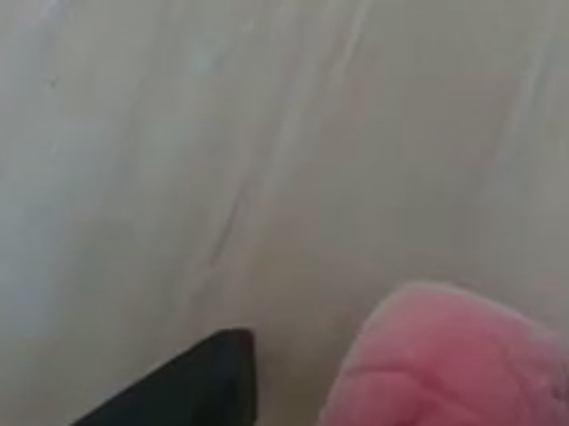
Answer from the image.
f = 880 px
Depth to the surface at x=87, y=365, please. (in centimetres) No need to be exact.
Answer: 11 centimetres
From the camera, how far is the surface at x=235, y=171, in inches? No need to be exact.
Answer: 4 inches
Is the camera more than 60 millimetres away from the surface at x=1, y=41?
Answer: yes
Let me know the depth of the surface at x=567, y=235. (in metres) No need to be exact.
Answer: 0.12 metres
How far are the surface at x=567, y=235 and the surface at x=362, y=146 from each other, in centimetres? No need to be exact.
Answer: 3 centimetres
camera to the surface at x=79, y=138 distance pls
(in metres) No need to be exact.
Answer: 0.11 metres
